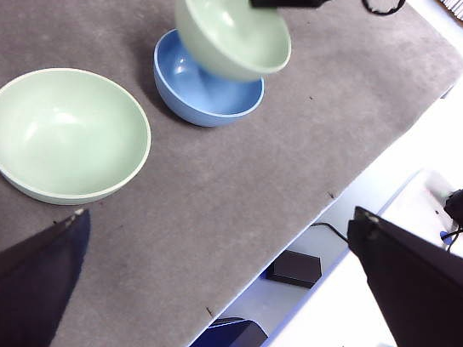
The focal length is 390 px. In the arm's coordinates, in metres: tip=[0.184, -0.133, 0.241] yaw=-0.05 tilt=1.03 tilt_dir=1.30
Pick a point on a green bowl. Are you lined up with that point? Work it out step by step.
Green bowl: pixel (66, 134)
Spot straight below the gripper: (117, 343)
Gap right in the picture ≈ -0.081 m
Gap up in the picture ≈ 0.181 m
Picture right, in the arm's axes = (cos(yaw), sin(yaw)) = (cos(-0.05), sin(-0.05)) = (0.999, -0.050)
Picture up, in the arm's axes = (-sin(yaw), cos(yaw)) = (0.050, 0.999)
Move = gap right · picture right + gap up · picture up = -0.081 · (0.999, -0.050) + 0.181 · (0.050, 0.999) = (-0.072, 0.185) m
New position = tip + move = (0.184, -0.133) + (-0.072, 0.185) = (0.112, 0.052) m
Distance to move = √((-0.072)² + 0.185²) = 0.199 m
Lined up (within 0.02 m)? 0.199 ≥ 0.02, so no
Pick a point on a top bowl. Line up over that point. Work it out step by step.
Top bowl: pixel (241, 42)
Spot straight below the gripper: (117, 343)
Gap right in the picture ≈ 0.089 m
Gap up in the picture ≈ 0.325 m
Picture right, in the arm's axes = (cos(yaw), sin(yaw)) = (cos(-0.05), sin(-0.05)) = (0.999, -0.050)
Picture up, in the arm's axes = (-sin(yaw), cos(yaw)) = (0.050, 0.999)
Move = gap right · picture right + gap up · picture up = 0.089 · (0.999, -0.050) + 0.325 · (0.050, 0.999) = (0.105, 0.320) m
New position = tip + move = (0.184, -0.133) + (0.105, 0.320) = (0.289, 0.187) m
Distance to move = √(0.105² + 0.320²) = 0.337 m
Lined up before the move (within 0.02 m)? 0.337 ≥ 0.02, so no
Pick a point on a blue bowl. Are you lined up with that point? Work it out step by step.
Blue bowl: pixel (208, 100)
Spot straight below the gripper: (117, 343)
Gap right in the picture ≈ 0.070 m
Gap up in the picture ≈ 0.283 m
Picture right, in the arm's axes = (cos(yaw), sin(yaw)) = (cos(-0.05), sin(-0.05)) = (0.999, -0.050)
Picture up, in the arm's axes = (-sin(yaw), cos(yaw)) = (0.050, 0.999)
Move = gap right · picture right + gap up · picture up = 0.070 · (0.999, -0.050) + 0.283 · (0.050, 0.999) = (0.084, 0.279) m
New position = tip + move = (0.184, -0.133) + (0.084, 0.279) = (0.268, 0.146) m
Distance to move = √(0.084² + 0.279²) = 0.291 m
Lined up (within 0.02 m)? 0.291 ≥ 0.02, so no
